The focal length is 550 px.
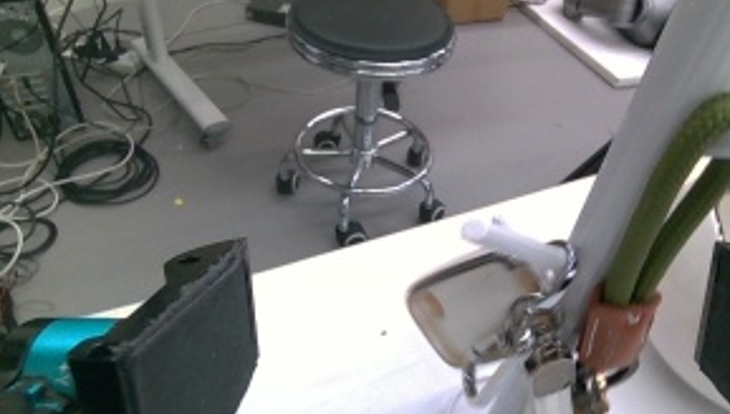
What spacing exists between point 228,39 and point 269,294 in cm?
173.6

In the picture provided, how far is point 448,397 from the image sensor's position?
276 millimetres

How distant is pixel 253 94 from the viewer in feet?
5.494

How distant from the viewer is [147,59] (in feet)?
5.427

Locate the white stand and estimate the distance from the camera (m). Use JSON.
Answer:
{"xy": [670, 117], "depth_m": 0.123}

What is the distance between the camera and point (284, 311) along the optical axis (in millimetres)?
324

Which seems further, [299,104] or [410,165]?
[299,104]

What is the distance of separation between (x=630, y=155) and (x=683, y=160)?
0.014 meters

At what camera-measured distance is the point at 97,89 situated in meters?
1.600

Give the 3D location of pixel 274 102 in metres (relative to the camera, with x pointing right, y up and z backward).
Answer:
(-0.258, 0.302, -1.651)

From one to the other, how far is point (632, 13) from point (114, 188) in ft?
6.149

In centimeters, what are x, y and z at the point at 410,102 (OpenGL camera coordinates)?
(14.4, 32.2, -171.2)

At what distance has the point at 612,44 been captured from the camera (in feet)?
6.777

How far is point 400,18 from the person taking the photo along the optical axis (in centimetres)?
108.8

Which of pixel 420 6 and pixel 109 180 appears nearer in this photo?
pixel 420 6

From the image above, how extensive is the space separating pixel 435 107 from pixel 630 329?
62.85 inches

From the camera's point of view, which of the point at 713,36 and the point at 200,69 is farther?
the point at 200,69

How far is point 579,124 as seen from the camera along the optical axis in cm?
169.8
